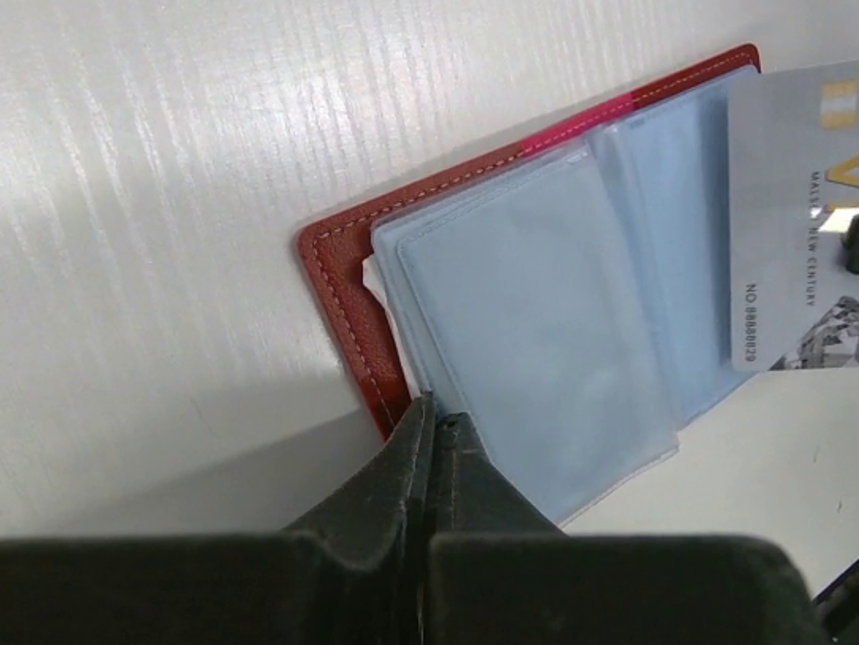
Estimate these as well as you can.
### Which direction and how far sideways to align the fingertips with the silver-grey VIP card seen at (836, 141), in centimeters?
right by 10.2 cm

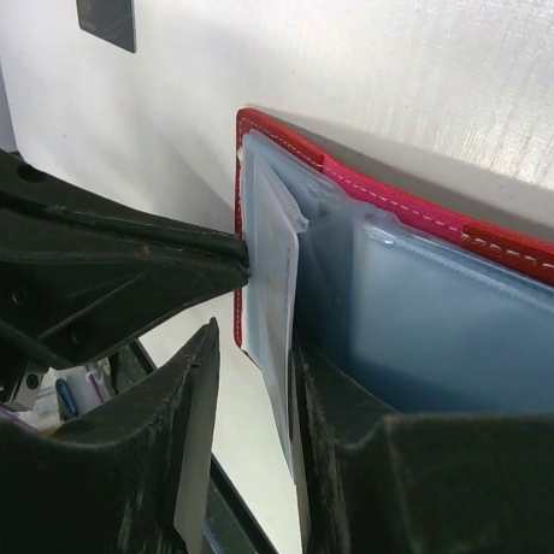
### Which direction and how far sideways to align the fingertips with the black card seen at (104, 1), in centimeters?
left by 7.8 cm

